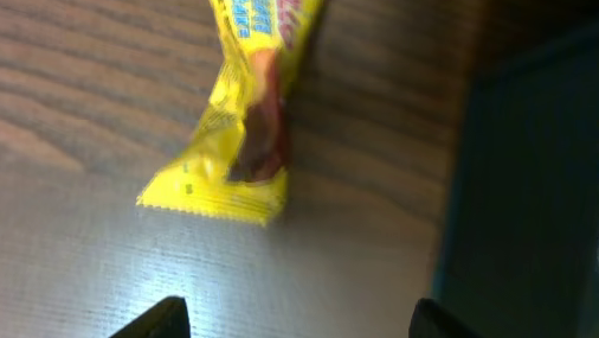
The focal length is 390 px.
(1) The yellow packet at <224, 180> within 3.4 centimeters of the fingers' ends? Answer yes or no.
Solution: No.
